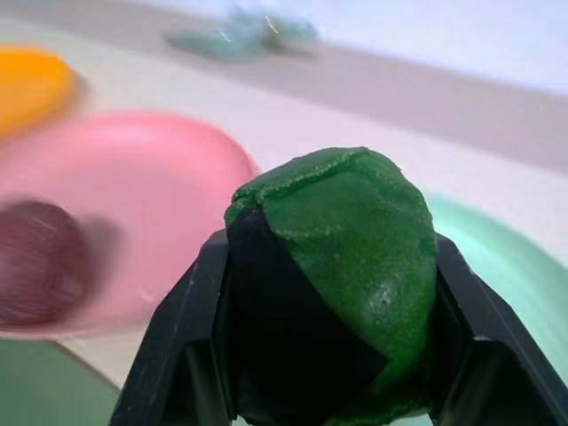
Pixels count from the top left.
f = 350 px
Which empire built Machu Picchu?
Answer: The Inca Empire
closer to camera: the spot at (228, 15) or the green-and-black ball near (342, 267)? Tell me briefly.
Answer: Looks like the green-and-black ball near (342, 267).
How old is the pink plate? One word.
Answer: Unknown
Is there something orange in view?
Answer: Yes, there is an orange object at the left edge.
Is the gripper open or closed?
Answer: The gripper is partly open, with its fingers around an object.
